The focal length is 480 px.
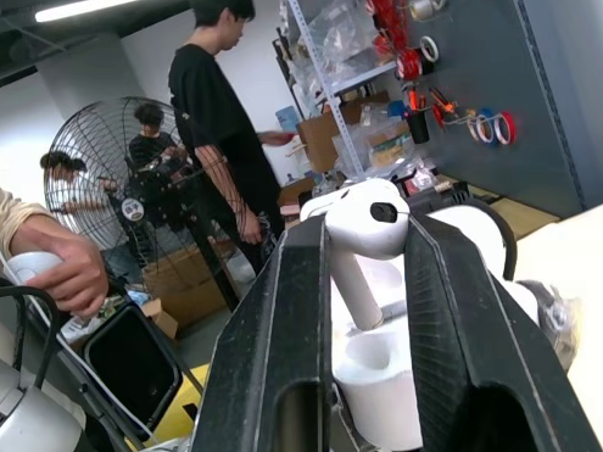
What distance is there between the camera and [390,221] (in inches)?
3.82

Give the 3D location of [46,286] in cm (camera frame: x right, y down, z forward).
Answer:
(-27.8, 6.6, 54.5)

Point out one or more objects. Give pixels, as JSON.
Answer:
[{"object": "dark pegboard", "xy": [517, 70]}, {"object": "metal rack", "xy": [346, 56]}, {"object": "floor fan", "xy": [104, 171]}]

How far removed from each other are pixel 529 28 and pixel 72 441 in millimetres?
982

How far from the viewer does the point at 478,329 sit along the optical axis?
6.3 centimetres

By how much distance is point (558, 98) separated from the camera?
3.038 ft

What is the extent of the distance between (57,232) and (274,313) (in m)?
0.675

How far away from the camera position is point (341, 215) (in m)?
0.099

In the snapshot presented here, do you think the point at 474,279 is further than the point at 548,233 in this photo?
No

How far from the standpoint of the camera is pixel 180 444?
32.0 cm

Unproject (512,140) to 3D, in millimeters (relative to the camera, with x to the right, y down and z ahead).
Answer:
(511, -208, 1129)

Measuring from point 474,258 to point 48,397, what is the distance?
0.299 meters

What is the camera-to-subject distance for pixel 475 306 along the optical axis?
2.57 inches

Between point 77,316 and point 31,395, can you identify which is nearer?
point 31,395

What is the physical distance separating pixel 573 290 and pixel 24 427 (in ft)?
1.754

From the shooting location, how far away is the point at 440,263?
0.073 meters

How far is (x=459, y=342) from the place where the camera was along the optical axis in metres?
0.062
